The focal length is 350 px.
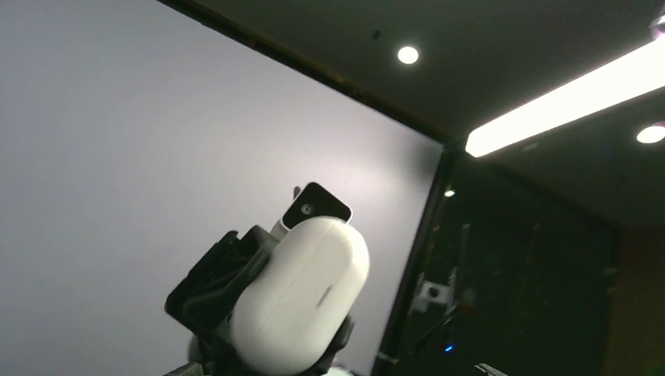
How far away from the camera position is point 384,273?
765mm

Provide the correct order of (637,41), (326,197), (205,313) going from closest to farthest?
(205,313) → (326,197) → (637,41)

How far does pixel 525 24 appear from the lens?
171.6cm

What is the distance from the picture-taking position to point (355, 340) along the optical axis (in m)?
0.721

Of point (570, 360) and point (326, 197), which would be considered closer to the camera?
point (326, 197)

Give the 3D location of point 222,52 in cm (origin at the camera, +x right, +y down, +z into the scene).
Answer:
(-23.7, -29.3, 76.2)

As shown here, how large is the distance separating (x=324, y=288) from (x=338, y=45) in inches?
93.77

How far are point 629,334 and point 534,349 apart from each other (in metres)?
0.920

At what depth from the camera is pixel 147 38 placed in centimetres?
72.4

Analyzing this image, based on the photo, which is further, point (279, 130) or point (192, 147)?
point (279, 130)

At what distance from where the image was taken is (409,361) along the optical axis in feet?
2.346

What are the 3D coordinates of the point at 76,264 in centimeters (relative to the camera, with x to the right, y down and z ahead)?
(-44.9, 13.4, 61.3)

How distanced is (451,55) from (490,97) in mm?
422

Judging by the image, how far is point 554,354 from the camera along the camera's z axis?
2802 millimetres

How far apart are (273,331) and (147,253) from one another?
0.616 metres

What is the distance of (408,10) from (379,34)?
26.0 cm

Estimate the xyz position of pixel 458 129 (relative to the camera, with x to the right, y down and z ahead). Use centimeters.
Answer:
(97.0, -45.4, 269.4)

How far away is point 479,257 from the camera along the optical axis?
276.0 centimetres

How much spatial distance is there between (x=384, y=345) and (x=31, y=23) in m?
0.938

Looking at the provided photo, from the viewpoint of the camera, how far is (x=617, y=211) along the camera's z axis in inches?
117.22

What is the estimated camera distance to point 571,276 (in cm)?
295.5

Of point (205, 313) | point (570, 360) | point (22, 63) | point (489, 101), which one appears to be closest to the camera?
point (205, 313)

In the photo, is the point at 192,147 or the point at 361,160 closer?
the point at 192,147
